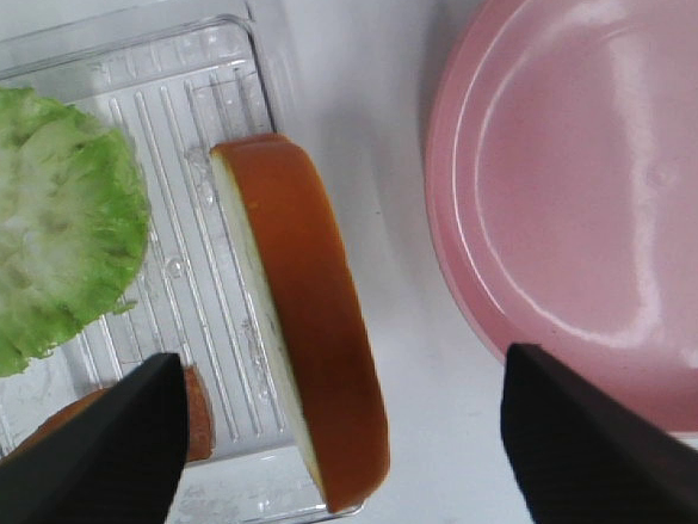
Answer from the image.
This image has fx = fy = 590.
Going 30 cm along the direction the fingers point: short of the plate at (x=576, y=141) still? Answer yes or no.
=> no
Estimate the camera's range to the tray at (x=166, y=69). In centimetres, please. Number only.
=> 25.2
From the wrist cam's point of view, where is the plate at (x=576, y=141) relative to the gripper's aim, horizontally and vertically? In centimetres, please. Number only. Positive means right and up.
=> (+10.1, +2.1)
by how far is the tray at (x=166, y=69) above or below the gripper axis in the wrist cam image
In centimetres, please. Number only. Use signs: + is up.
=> +4.9
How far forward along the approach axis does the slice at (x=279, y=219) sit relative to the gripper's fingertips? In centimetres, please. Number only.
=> 2.1
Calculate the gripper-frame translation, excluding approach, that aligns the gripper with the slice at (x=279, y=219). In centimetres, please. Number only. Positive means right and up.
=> (-1.3, +3.0)
